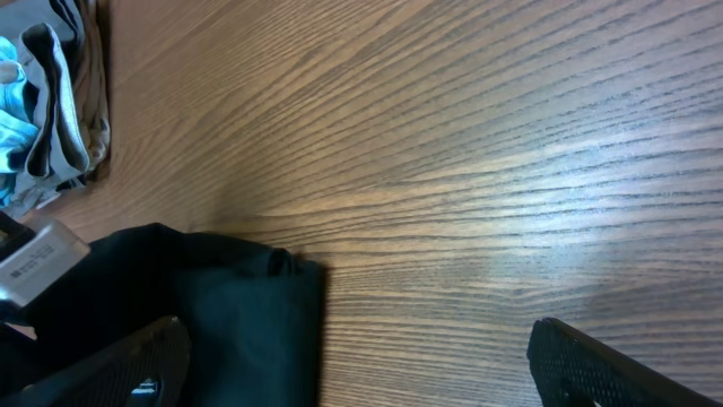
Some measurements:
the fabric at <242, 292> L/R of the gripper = left
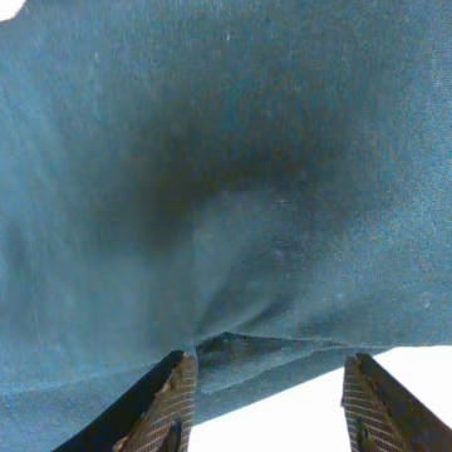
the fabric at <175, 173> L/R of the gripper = left
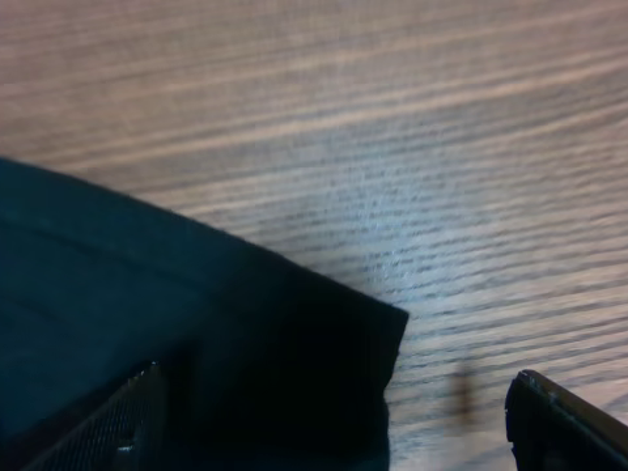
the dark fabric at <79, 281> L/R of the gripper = left
